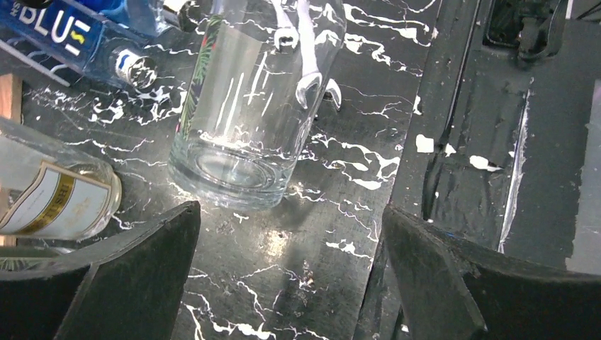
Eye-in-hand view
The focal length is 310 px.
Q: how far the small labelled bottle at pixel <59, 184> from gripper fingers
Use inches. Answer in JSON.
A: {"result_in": 8.2}
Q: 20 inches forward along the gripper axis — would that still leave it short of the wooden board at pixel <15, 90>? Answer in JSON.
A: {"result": false}
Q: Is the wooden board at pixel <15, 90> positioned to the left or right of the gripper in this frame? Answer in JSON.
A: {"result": "left"}
